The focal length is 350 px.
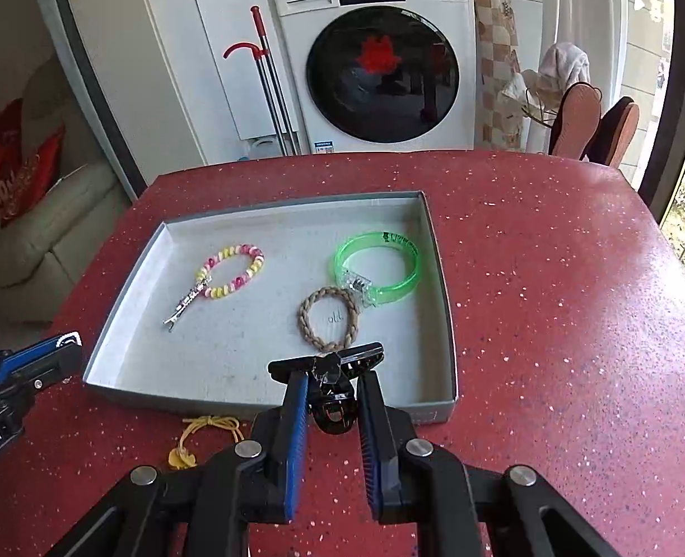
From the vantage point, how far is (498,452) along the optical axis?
0.610 feet

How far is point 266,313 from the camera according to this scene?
285 mm

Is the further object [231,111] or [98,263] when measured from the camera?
[231,111]

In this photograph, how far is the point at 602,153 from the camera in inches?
24.23

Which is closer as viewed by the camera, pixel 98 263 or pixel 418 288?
pixel 418 288

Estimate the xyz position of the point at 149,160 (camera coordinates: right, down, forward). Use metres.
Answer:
(-0.623, -0.394, 0.953)

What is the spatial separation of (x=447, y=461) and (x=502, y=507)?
0.017 meters

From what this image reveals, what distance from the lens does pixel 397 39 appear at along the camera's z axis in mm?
873

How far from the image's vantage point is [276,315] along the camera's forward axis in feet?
0.927

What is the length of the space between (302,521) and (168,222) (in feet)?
1.104

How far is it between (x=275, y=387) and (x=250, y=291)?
10.0 cm

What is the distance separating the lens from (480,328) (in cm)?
25.1

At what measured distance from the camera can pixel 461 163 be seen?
1.354 feet

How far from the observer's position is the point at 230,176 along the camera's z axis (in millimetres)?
475

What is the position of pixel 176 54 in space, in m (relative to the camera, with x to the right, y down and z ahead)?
(-0.463, -0.649, 0.744)

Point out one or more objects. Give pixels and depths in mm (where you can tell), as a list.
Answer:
- red speckled round table [564,306]: 250 mm
- black hair clip [331,379]: 116 mm
- yellow cord bracelet [205,435]

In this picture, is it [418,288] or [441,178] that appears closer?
[418,288]

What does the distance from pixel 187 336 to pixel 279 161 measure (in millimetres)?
302
